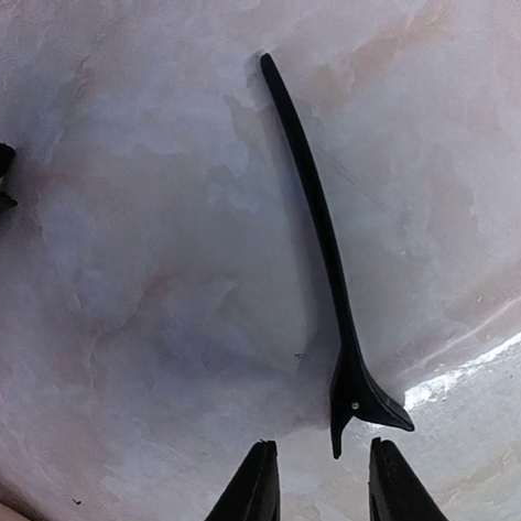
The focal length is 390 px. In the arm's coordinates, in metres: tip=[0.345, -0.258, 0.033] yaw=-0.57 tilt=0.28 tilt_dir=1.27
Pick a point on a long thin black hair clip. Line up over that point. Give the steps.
Long thin black hair clip: at (357, 397)
Going straight down, the gripper lands at: (328, 409)
Gap right in the image: about 0.010 m
Gap up in the image: about 0.005 m
Image right, in the arm's axes = (cos(yaw), sin(yaw)) = (cos(-0.57), sin(-0.57)) = (0.842, -0.540)
Image up, in the arm's axes = (-sin(yaw), cos(yaw)) = (0.540, 0.842)
Move = gap right * image right + gap up * image up = 0.010 * (0.842, -0.540) + 0.005 * (0.540, 0.842) = (0.011, -0.001) m
Goal = tip + move = (0.345, -0.258) + (0.011, -0.001) = (0.356, -0.259) m
Distance to move = sqrt(0.011^2 + (-0.001)^2) = 0.011 m
Already lined up (within 0.02 m)? 0.011 < 0.02, so yes
